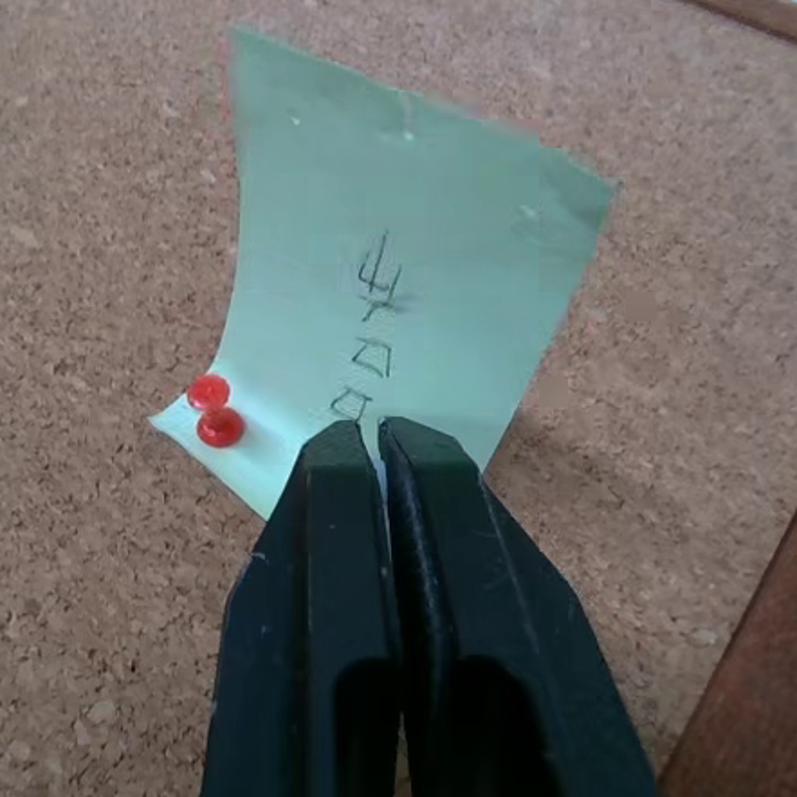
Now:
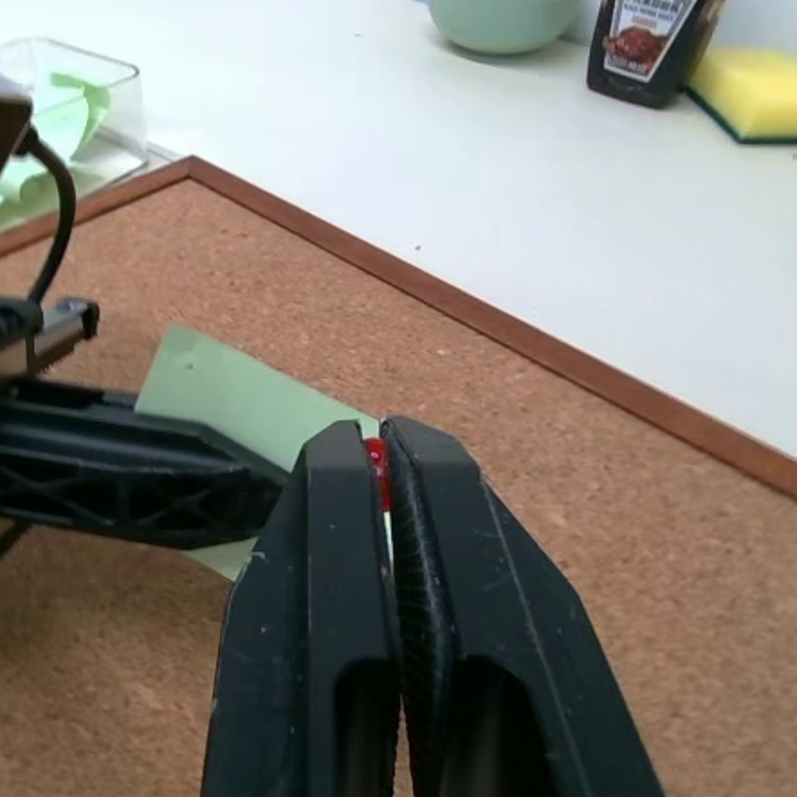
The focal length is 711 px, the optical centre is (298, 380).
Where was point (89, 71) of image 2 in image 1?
out of view
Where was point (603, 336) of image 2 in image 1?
out of view
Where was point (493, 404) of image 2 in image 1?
out of view
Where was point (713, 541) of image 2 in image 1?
[727, 93]
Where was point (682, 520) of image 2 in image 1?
[691, 75]
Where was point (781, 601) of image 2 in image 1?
out of view
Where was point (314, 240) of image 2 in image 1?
out of view
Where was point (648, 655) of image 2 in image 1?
[645, 193]
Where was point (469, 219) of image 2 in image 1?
out of view
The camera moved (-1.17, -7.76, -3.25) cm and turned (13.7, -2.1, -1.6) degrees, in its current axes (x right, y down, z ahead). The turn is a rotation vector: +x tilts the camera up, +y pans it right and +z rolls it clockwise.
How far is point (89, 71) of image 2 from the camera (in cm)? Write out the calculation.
Match in image 1: out of view, so can't triangulate
Depth ≈ 42.6 cm
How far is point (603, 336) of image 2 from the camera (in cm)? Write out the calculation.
Match in image 1: out of view, so can't triangulate
Depth ≈ 31.3 cm
